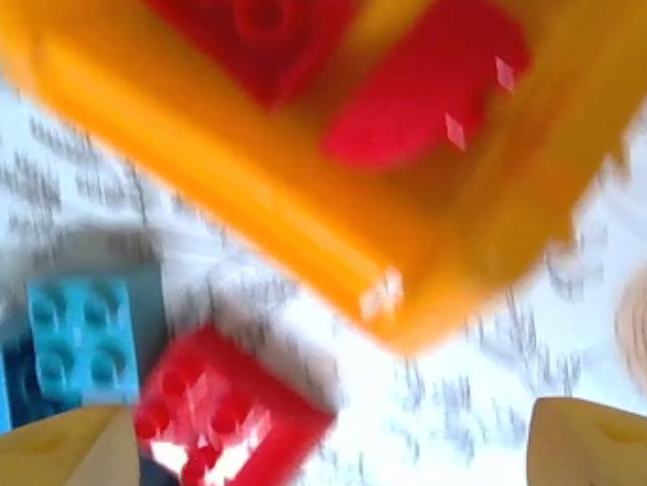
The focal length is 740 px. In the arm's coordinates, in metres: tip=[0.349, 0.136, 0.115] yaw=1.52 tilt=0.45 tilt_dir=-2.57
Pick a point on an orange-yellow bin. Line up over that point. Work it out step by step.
Orange-yellow bin: pixel (187, 157)
Spot straight below the gripper: (402, 317)
Gap right in the image ≈ -0.049 m
Gap up in the image ≈ 0.032 m
Image right, in the arm's axes = (cos(yaw), sin(yaw)) = (cos(1.52), sin(1.52)) = (0.051, 0.999)
Image up, in the arm's axes = (-sin(yaw), cos(yaw)) = (-0.999, 0.051)
Move = gap right * image right + gap up * image up = -0.049 * (0.051, 0.999) + 0.032 * (-0.999, 0.051) = (-0.034, -0.047) m
Target = tip + move = (0.349, 0.136) + (-0.034, -0.047) = (0.315, 0.089) m
Distance to move = sqrt((-0.034)^2 + (-0.047)^2) = 0.058 m
Already lined up (within 0.02 m)? 0.058 >= 0.02, so no
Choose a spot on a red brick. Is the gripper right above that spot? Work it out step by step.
Red brick: pixel (224, 417)
Spot straight below the gripper: (402, 317)
Gap right in the image ≈ -0.052 m
Gap up in the image ≈ -0.039 m
Image right, in the arm's axes = (cos(yaw), sin(yaw)) = (cos(1.52), sin(1.52)) = (0.051, 0.999)
Image up, in the arm's axes = (-sin(yaw), cos(yaw)) = (-0.999, 0.051)
Move = gap right * image right + gap up * image up = -0.052 * (0.051, 0.999) + (-0.039) * (-0.999, 0.051) = (0.036, -0.054) m
Target = tip + move = (0.349, 0.136) + (0.036, -0.054) = (0.385, 0.082) m
Distance to move = sqrt(0.036^2 + (-0.054)^2) = 0.065 m
Lined up (within 0.02 m)? 0.065 >= 0.02, so no
